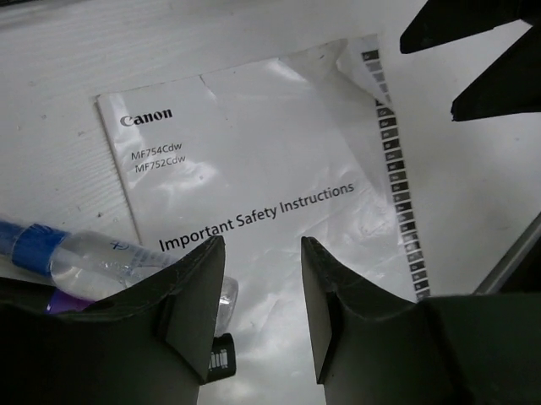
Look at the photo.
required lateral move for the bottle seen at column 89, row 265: left
